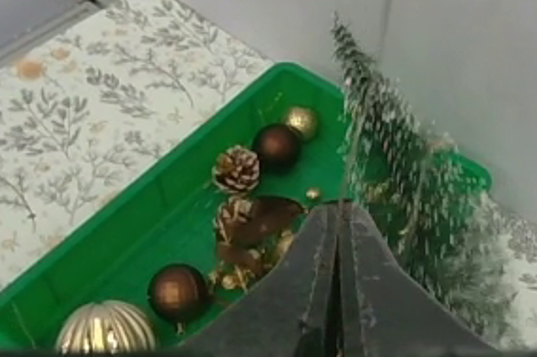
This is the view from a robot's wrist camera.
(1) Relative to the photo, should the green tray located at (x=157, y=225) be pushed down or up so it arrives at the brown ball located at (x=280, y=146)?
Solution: up
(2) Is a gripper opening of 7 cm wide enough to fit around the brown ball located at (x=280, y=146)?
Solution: yes
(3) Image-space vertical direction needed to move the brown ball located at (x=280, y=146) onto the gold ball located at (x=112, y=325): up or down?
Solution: down
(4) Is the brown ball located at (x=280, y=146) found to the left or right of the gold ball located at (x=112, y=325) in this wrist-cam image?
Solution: right
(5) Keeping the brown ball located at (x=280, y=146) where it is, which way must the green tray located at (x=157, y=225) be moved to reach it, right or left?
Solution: right
